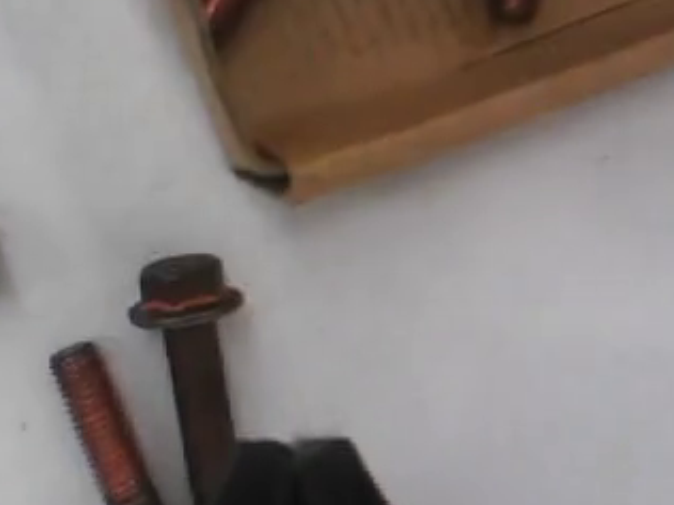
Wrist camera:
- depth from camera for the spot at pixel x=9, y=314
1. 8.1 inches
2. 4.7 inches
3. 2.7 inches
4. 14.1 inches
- 1.
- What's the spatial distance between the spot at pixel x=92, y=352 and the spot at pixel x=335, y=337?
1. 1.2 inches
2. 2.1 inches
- 2.
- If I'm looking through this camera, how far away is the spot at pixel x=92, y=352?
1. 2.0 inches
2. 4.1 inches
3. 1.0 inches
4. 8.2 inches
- 4.
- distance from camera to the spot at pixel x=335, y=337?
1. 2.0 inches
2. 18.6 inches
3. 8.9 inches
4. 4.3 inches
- 3.
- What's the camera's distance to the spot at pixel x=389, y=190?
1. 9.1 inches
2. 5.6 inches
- 1.
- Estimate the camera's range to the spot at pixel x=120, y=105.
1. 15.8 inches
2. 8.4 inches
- 2.
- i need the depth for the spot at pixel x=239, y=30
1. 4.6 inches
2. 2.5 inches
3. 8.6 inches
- 3.
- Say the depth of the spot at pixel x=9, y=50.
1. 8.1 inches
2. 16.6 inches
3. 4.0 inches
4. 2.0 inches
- 1.
